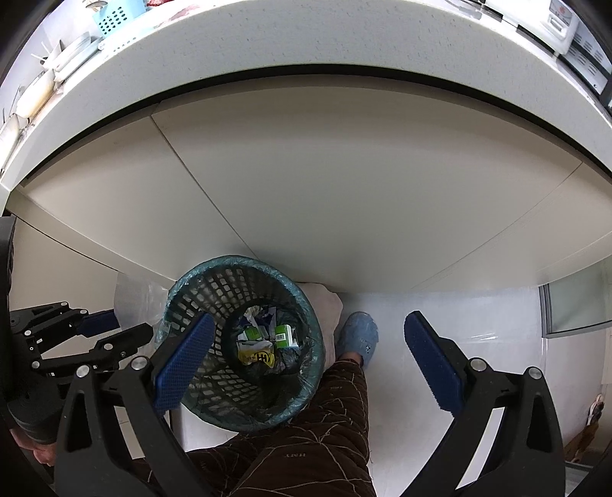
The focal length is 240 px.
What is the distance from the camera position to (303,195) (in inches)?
8.84

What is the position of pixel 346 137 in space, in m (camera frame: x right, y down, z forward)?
(0.024, -0.077, 0.150)

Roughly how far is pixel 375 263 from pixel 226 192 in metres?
0.292

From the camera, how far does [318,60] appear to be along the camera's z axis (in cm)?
8.0

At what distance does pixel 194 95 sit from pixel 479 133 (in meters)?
0.196

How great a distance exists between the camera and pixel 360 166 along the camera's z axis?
179mm

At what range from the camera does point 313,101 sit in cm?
12.2

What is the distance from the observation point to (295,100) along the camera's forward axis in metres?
0.122

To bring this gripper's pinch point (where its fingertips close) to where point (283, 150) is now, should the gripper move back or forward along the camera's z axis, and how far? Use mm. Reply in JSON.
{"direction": "forward", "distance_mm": 37}

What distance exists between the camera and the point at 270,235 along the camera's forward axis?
32.2cm

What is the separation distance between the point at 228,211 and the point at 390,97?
213mm

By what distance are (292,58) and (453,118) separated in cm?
10.7

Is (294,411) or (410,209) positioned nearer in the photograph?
(410,209)

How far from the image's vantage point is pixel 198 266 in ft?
1.170

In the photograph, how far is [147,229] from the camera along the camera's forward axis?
323mm

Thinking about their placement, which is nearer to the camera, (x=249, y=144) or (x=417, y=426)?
(x=249, y=144)

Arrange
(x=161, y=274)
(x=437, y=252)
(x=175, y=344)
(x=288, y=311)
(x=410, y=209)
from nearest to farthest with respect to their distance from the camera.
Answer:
(x=175, y=344) → (x=410, y=209) → (x=437, y=252) → (x=288, y=311) → (x=161, y=274)

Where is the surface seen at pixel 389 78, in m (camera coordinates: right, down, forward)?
(0.046, -0.100, 0.107)

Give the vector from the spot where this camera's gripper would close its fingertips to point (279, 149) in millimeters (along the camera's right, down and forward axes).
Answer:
(-26, -111, 36)

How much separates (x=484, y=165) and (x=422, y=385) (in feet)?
2.701

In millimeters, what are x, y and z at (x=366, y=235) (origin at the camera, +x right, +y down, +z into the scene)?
(71, -18, 303)

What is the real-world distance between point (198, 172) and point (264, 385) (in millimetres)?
459

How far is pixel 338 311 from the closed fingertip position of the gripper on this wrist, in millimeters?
528

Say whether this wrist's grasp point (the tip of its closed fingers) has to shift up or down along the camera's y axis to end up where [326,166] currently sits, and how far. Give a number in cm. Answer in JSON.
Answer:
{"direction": "up", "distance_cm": 10.3}

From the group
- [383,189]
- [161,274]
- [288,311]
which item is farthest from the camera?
[161,274]

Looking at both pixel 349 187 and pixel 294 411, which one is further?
pixel 294 411

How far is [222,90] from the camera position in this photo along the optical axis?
0.376 ft
